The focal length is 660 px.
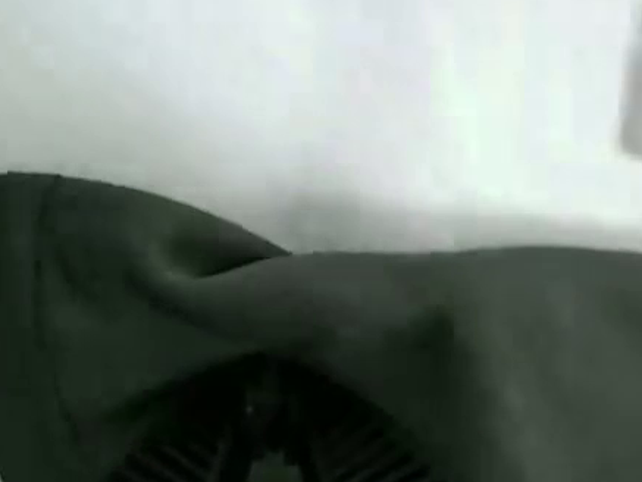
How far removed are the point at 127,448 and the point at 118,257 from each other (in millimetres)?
35

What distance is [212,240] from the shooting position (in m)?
0.12

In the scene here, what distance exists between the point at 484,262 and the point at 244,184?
0.04 meters

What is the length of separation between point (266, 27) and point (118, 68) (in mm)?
25

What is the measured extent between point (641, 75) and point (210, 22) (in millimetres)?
71

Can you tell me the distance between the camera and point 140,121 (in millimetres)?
114

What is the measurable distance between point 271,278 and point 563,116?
57 mm

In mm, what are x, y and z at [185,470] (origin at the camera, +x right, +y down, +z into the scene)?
(-20, 34, 96)

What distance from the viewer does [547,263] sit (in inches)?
4.73

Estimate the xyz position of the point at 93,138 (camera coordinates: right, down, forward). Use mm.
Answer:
(-39, -17, 115)

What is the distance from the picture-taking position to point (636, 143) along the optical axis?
0.12 metres

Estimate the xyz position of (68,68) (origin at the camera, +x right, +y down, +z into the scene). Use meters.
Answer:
(-0.042, -0.028, 0.111)

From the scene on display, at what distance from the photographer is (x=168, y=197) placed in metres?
0.12

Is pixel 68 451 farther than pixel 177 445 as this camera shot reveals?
Yes

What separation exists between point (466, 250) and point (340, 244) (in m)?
0.02

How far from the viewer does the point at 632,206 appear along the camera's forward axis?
11.9 centimetres

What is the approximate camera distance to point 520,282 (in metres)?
0.12

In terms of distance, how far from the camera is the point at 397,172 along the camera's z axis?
0.382 feet

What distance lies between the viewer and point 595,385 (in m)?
0.12
